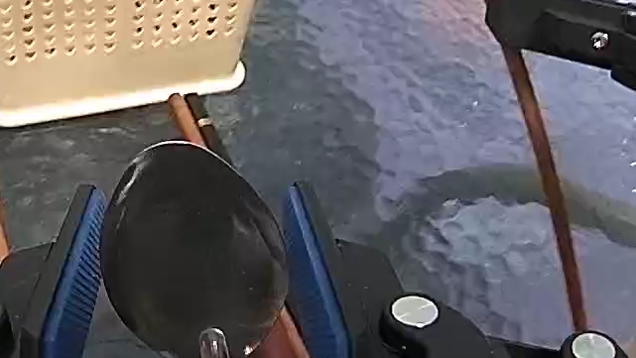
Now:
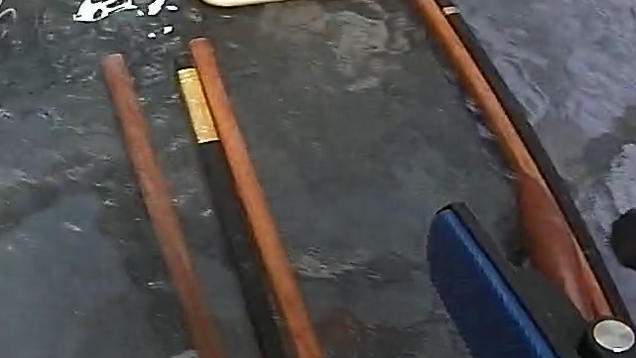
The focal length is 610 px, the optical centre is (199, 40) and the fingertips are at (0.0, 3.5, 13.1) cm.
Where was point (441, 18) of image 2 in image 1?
[194, 130]
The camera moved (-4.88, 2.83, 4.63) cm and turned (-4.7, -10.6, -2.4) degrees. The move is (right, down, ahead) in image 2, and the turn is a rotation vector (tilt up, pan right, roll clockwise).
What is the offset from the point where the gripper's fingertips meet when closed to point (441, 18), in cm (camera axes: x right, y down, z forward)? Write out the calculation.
Match in image 1: (194, 130)
Lens distortion: too large to triangulate
Depth by eye ≈ 23.2 cm
Right of the camera ≈ 9.7 cm
Down from the camera ≈ -0.9 cm
Offset = (right, down, depth) − fingertips = (9.7, -0.9, 23.2) − (0.0, 3.5, 13.1) = (9.7, -4.4, 10.1) cm
If I closed now, would that point be between the fingertips? no
